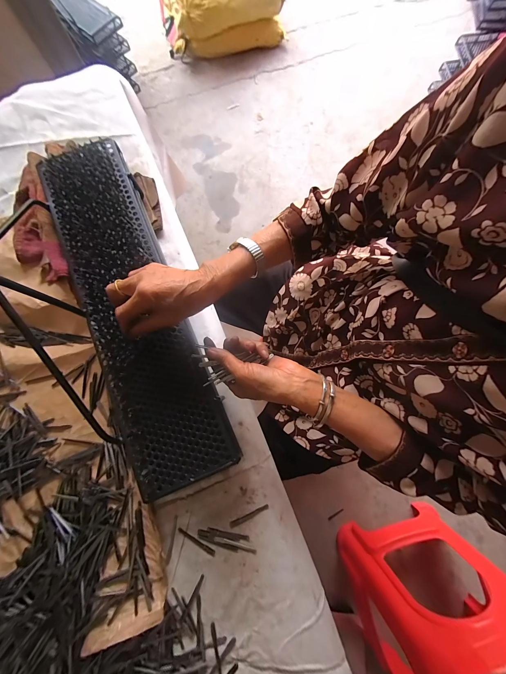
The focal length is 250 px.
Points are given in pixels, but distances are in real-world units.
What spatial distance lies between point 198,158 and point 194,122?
239mm

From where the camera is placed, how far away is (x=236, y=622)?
1.233 ft

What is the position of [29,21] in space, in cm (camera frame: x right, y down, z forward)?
(-79.7, -112.5, 88.4)

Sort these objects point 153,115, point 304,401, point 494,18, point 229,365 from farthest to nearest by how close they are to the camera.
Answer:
point 153,115, point 494,18, point 229,365, point 304,401

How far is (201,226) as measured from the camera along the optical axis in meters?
1.209

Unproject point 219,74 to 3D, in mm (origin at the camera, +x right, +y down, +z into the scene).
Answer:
(-196, -1530, 1442)

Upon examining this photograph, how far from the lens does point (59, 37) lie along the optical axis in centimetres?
94.9

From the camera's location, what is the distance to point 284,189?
4.130 feet

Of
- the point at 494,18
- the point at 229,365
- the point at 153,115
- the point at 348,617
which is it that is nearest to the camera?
the point at 229,365

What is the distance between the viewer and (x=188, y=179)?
1.277 meters

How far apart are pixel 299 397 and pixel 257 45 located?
2.204 meters

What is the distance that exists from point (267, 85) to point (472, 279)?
1.880 metres

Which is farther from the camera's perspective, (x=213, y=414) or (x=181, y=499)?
(x=181, y=499)

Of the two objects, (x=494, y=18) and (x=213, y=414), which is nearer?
(x=213, y=414)

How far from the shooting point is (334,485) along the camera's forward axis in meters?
0.968

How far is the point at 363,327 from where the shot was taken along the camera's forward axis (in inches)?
12.58

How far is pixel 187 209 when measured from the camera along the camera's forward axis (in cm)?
123.3

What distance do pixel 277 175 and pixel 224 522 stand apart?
4.763 ft

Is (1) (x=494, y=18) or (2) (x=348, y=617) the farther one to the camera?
(1) (x=494, y=18)

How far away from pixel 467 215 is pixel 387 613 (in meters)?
0.966

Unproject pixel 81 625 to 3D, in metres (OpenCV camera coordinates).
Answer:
(-0.248, 0.418, 0.359)

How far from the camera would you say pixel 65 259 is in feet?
1.421

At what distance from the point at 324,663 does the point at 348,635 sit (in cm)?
64.3
